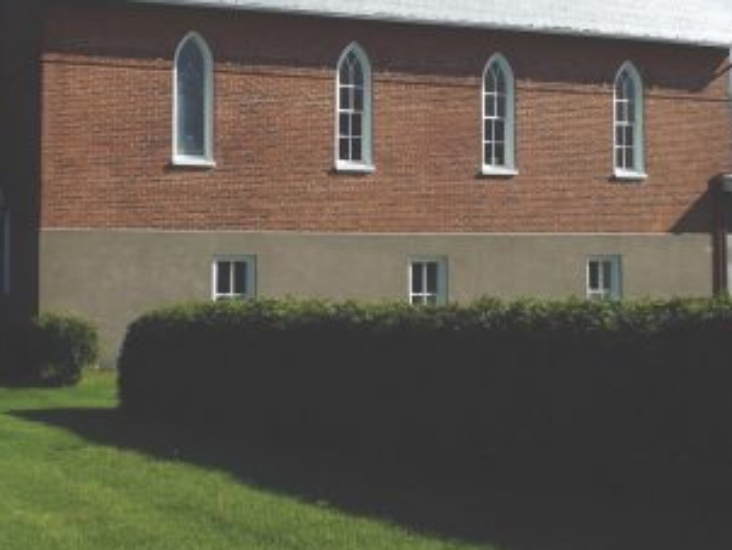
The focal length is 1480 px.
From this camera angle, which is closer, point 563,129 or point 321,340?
point 321,340

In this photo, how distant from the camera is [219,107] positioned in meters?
27.2

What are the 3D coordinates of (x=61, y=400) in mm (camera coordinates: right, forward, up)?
(-4413, 21475, -1825)

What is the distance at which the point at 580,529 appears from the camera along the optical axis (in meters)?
11.0

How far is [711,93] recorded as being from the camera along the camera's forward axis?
3288 centimetres

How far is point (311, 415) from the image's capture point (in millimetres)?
15786

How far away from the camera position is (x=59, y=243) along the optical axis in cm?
2577

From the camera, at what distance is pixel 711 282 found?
33.2m

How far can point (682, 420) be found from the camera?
1147 cm

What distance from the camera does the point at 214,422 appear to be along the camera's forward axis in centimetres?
1756

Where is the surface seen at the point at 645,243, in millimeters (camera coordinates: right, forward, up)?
(5942, 32112, 702)

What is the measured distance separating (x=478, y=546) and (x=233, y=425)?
7010 mm

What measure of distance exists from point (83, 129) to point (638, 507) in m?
16.5

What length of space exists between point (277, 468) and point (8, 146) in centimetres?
1595

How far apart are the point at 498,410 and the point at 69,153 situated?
14396mm

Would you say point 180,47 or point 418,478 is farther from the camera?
point 180,47

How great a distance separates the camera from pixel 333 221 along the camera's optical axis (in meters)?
28.4

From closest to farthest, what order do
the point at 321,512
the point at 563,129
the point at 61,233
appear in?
the point at 321,512
the point at 61,233
the point at 563,129

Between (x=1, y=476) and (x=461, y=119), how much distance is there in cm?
1746

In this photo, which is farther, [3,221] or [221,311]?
[3,221]

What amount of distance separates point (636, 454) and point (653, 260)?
68.2 feet

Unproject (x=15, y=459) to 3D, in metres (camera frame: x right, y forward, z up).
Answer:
(-3.55, 15.01, -1.86)

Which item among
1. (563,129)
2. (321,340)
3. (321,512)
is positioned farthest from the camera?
(563,129)
